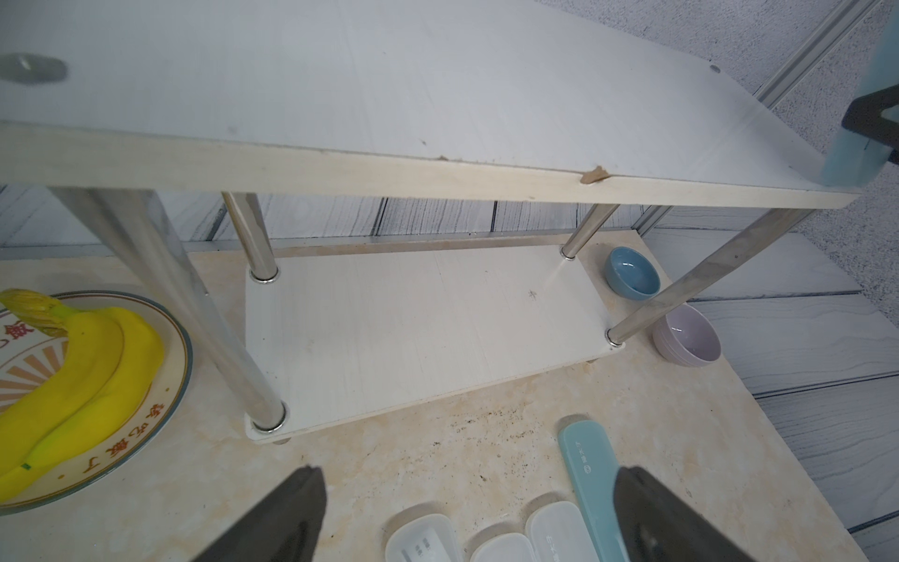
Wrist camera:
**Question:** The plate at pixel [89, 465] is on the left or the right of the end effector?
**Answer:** Left.

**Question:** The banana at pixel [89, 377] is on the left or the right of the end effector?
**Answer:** Left.

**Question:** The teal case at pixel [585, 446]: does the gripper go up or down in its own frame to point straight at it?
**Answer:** Down.

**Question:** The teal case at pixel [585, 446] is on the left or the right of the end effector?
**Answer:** Right.

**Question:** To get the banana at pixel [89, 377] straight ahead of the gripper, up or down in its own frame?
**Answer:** Down.

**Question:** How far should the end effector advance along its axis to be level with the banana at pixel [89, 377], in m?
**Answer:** 0.148m.

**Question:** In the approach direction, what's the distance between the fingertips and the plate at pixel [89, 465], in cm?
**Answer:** 12.4cm.

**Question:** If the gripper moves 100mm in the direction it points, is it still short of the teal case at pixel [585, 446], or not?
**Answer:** Yes.

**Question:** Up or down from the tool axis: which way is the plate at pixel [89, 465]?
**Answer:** Down.

